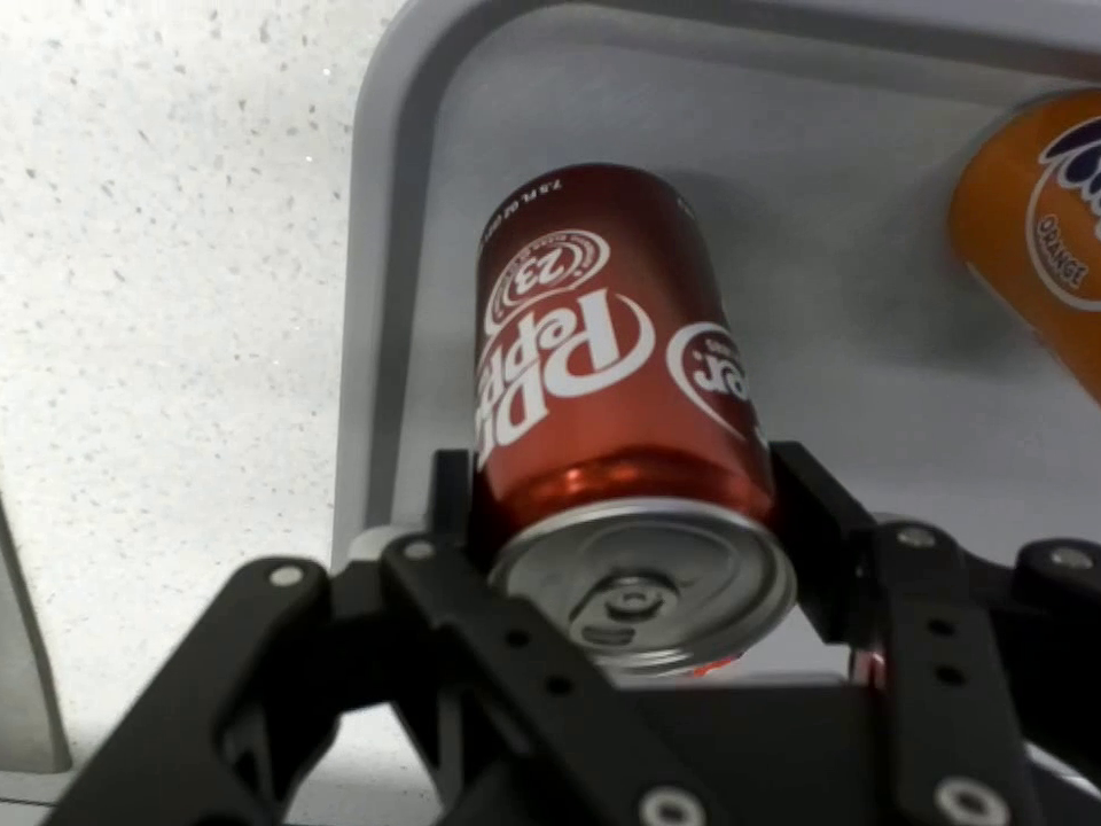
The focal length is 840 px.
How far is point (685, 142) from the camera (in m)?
0.229
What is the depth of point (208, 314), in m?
0.270
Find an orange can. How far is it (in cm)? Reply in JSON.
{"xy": [1069, 208], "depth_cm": 18.8}
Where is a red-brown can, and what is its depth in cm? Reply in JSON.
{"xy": [621, 517], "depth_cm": 13.1}
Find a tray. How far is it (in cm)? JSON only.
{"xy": [809, 107], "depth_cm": 22.2}
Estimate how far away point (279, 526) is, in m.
0.327
